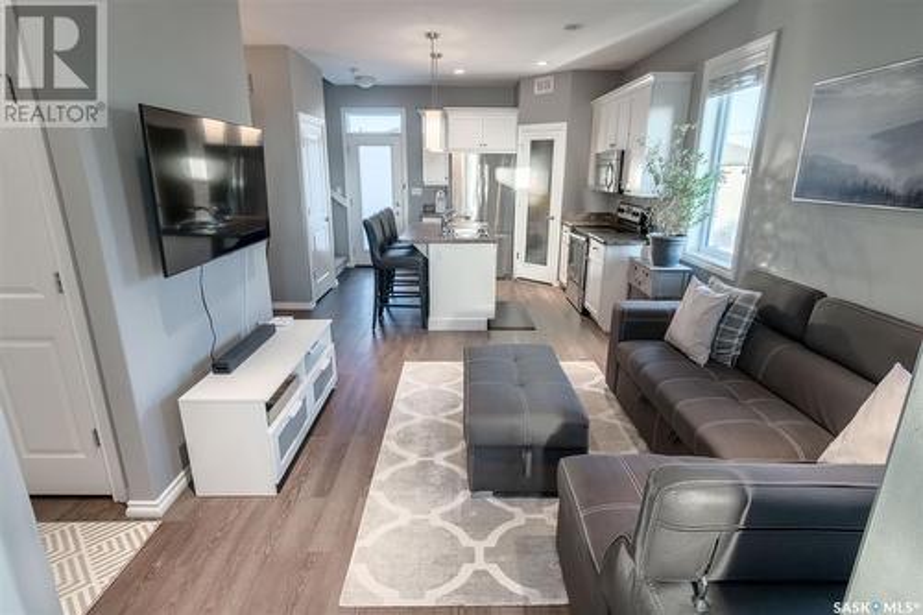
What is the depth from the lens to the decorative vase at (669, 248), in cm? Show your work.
Edge pixels: (649, 242), (684, 242)
Actual size across the view ≈ 29.1 cm
Size in pixels = 684 - 649 = 35 px
Focal length ≈ 460 px
Distance = focal length * actual size / size in pixels = 460 * 29.1 / 35 = 382.5 cm
